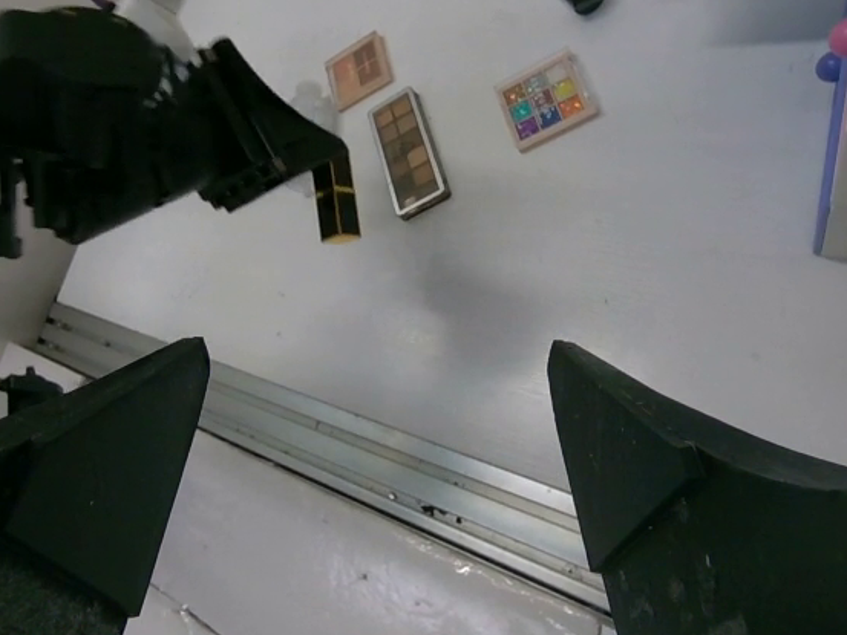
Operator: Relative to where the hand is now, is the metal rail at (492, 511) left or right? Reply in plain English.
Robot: To line up with the metal rail at (492, 511), the gripper must shift right.
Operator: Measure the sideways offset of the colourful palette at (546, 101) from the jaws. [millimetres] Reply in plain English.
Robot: The lateral shift required before the jaws line up with the colourful palette at (546, 101) is 128 millimetres right.
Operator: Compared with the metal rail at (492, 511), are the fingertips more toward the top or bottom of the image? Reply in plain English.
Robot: The fingertips are nearer the top of the image than the metal rail at (492, 511).
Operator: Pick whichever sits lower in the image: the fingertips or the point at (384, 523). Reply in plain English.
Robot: In the image, the point at (384, 523) appears lower than the fingertips.
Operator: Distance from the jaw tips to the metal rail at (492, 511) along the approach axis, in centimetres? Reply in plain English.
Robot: The forward offset of the metal rail at (492, 511) from the gripper's fingertips along the approach axis is 6.8 centimetres.
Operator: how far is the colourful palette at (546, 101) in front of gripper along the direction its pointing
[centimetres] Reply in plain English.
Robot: The colourful palette at (546, 101) lies ahead of the gripper tips, along the gripper axis, by 35.8 centimetres.
